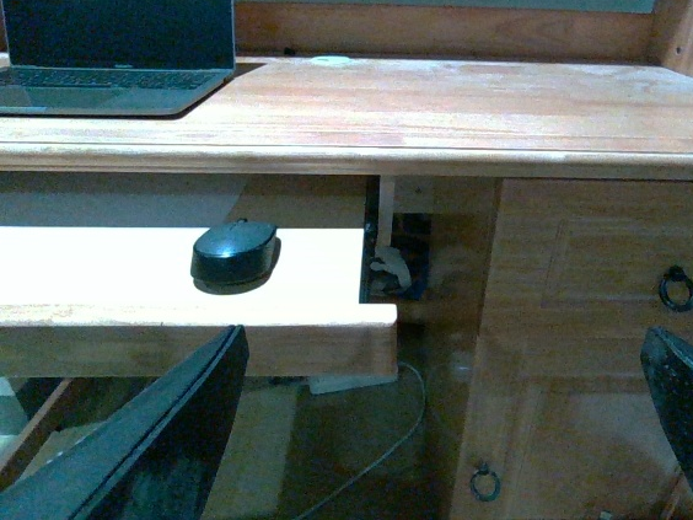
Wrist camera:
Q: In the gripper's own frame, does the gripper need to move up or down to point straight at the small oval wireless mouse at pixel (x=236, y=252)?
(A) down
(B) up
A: A
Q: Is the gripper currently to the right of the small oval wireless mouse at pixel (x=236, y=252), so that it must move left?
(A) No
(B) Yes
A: B
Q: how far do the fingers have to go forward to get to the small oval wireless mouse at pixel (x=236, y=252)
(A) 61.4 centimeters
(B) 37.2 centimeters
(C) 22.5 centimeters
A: C
